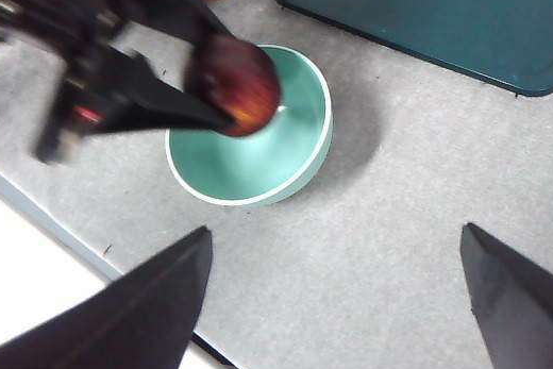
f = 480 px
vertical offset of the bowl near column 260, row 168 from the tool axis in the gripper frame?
down by 9.2 cm
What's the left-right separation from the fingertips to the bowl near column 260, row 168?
left by 5.9 cm
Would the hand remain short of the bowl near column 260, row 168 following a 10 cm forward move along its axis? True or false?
true
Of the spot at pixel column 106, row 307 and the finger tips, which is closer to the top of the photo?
the finger tips
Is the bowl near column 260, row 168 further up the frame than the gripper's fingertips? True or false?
true
